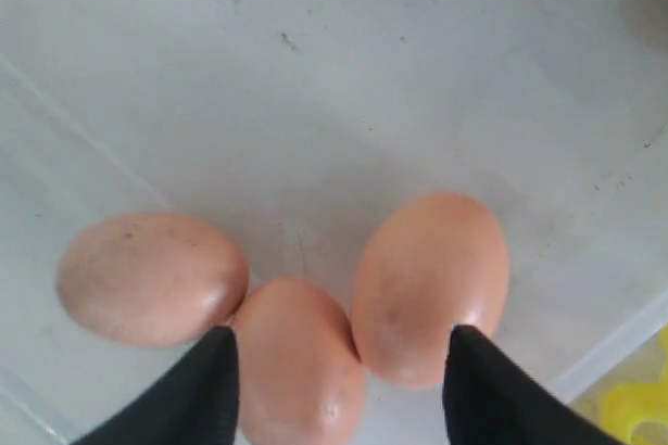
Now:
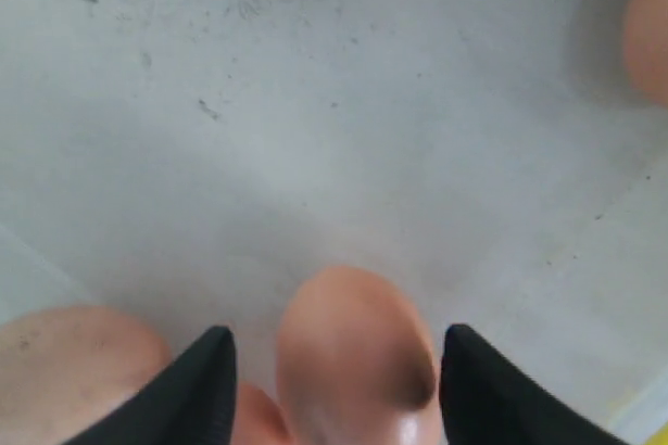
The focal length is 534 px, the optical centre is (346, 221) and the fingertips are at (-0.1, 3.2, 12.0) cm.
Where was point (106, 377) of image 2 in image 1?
[195, 272]
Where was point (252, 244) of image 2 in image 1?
[328, 169]
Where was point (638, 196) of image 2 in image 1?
out of view
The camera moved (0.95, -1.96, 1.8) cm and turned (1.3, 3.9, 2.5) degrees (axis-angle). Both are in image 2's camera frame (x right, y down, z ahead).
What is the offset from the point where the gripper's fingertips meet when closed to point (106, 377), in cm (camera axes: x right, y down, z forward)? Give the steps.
Same point in image 1: (195, 272)
Lens distortion: small
With the camera's turn undone = (195, 272) rotated by (-1.3, -3.9, -2.5) degrees = (157, 293)
Shift in y = 293 - 377 = -84 px
Pixels from centre = 293 - 221 = 72 px
Depth = (focal length · move down - pixels from centre · move ahead) / shift = (534 · (-1.96) - 72 · 1.8) / (-84) = (-1046.64 - 129.6) / (-84) = -1176.24 / (-84) = 14.0 cm
Right of the camera = (x - centre x) · depth / focal length = (106 - 346) · 14.0 / 534 = -6.3 cm
Down from the camera = (y - centre y) · depth / focal length = (377 - 221) · 14.0 / 534 = 4.1 cm
From the fingertips = (right, down, depth) - fingertips = (-6.3, 4.1, 14.0) - (-0.1, 3.2, 12.0) = (-6.2, 0.9, 2.0) cm
Would closing now pinch that exact spot? no
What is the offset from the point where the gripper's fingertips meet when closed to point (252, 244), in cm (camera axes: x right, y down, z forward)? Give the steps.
Same point in image 1: (328, 169)
Lens distortion: small
With the camera's turn undone = (328, 169) rotated by (-1.3, -3.9, -2.5) degrees = (290, 183)
Shift in y = 183 - 244 = -61 px
Pixels from centre = 183 - 221 = -38 px
Depth = (focal length · move down - pixels from centre · move ahead) / shift = (534 · (-1.96) - (-38) · 1.8) / (-61) = (-1046.64 - (-68.4)) / (-61) = -978.24 / (-61) = 16.0 cm
Right of the camera = (x - centre x) · depth / focal length = (252 - 346) · 16.0 / 534 = -2.8 cm
Down from the camera = (y - centre y) · depth / focal length = (244 - 221) · 16.0 / 534 = 0.7 cm
From the fingertips = (right, down, depth) - fingertips = (-2.8, 0.7, 16.0) - (-0.1, 3.2, 12.0) = (-2.7, -2.5, 4.0) cm
Would closing now pinch that exact spot? no
